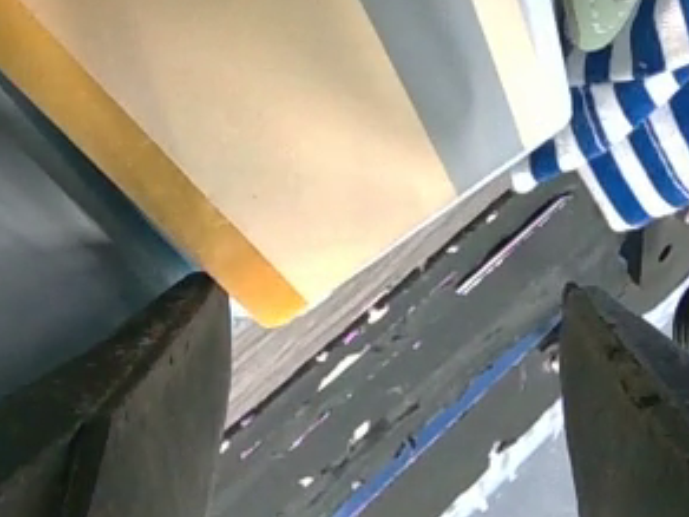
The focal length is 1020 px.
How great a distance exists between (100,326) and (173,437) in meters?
0.034

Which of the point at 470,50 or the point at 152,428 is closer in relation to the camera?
the point at 152,428

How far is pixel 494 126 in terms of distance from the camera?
14.7cm

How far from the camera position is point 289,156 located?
12.9 centimetres

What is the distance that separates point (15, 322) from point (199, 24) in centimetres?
4.9

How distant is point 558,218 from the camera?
0.815 ft

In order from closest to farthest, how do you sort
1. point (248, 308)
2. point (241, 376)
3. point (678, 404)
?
point (678, 404) < point (248, 308) < point (241, 376)

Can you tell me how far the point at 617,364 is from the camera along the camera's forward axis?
105 millimetres

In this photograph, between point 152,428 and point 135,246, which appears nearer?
point 152,428

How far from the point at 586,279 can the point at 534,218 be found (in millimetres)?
44

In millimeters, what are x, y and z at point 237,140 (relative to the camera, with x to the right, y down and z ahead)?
(-13, -14, 122)

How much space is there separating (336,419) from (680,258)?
0.135 m

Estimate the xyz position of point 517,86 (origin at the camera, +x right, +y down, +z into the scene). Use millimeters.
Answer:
(25, -25, 144)

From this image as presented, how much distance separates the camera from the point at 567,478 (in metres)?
0.368

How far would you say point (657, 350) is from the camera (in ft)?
0.359

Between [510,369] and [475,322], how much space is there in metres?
0.033

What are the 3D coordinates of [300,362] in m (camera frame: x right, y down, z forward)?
(-0.008, 0.020, 0.207)

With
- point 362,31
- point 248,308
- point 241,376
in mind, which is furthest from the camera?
point 241,376

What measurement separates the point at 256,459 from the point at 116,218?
94mm

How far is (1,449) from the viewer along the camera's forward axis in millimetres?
86

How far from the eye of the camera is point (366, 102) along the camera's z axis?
13.0 cm

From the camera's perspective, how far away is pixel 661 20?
0.150 metres

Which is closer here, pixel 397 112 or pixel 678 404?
pixel 678 404
